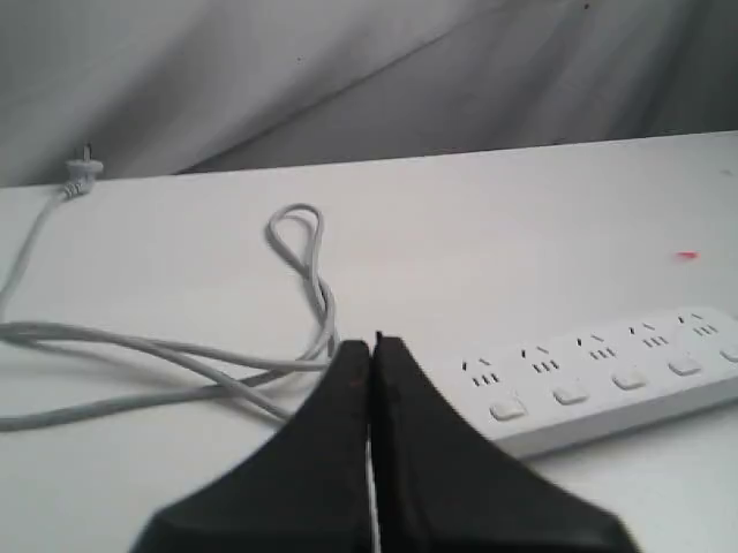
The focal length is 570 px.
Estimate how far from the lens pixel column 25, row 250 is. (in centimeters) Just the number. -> 53
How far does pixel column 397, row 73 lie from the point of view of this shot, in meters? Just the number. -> 0.94
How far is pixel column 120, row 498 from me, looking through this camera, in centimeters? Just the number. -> 31
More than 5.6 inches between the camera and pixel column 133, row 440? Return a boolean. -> true
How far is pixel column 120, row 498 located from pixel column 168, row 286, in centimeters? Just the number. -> 20
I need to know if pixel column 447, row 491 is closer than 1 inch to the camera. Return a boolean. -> false
